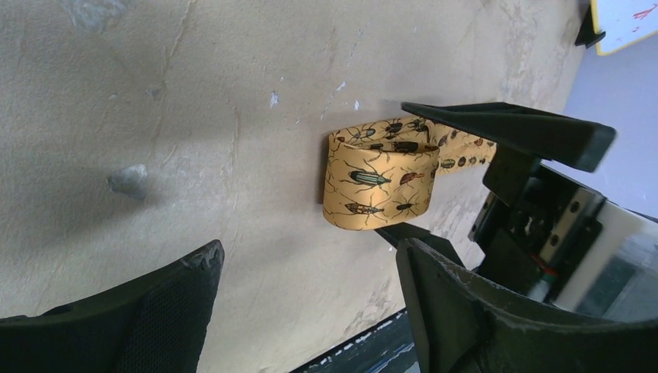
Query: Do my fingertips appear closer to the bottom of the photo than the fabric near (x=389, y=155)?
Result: Yes.
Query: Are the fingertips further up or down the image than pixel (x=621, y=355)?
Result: In the image, the fingertips appear further up.
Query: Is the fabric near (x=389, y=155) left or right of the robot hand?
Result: For the fabric near (x=389, y=155), it's right.
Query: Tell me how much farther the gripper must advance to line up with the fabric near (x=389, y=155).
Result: 7.3 cm or so.
